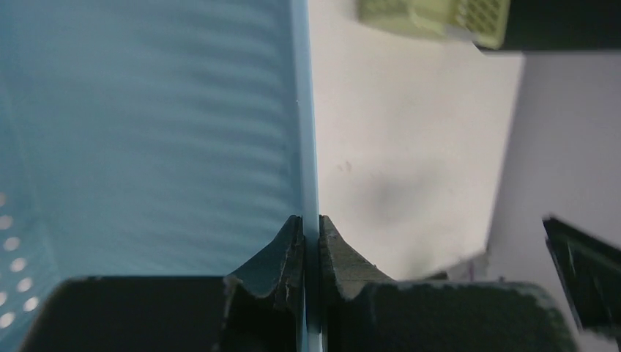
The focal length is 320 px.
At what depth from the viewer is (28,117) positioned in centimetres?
20.2

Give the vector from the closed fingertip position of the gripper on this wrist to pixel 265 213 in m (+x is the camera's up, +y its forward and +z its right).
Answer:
(0.003, 0.049, -0.030)

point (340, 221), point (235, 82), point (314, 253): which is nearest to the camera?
point (314, 253)

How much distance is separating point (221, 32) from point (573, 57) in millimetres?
800

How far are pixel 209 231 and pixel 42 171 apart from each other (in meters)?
0.122

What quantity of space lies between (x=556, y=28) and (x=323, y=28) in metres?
0.354

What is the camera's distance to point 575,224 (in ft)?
2.258

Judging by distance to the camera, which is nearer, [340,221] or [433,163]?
[340,221]

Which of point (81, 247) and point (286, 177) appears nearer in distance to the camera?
point (286, 177)

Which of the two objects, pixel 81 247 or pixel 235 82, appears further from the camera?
pixel 81 247

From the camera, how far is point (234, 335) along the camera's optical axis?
33 mm

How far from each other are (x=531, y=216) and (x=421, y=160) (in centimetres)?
42.1

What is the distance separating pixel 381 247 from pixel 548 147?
0.497 meters

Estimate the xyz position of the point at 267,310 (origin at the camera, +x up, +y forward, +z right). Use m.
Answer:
(-0.017, 0.045, -0.007)

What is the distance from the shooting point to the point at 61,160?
210mm

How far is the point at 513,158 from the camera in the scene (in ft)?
2.533

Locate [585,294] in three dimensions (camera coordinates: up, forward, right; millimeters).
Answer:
(-90, 276, 233)

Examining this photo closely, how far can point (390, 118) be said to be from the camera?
460 millimetres

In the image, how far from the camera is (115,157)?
0.673 feet

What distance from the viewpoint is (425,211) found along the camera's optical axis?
0.576 metres

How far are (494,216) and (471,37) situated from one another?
1.858ft

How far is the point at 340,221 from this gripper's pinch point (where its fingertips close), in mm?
305

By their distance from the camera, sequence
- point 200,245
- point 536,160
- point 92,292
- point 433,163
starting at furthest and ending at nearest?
point 536,160 → point 433,163 → point 200,245 → point 92,292

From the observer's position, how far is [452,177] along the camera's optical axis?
60.4 centimetres

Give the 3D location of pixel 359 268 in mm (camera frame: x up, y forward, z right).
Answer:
(-21, 82, 11)

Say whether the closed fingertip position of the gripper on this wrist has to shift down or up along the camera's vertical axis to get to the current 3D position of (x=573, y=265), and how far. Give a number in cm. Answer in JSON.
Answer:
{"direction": "down", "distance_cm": 4.8}

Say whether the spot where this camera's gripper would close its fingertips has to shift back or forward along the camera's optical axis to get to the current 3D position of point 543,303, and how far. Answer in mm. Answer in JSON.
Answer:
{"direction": "back", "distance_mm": 114}
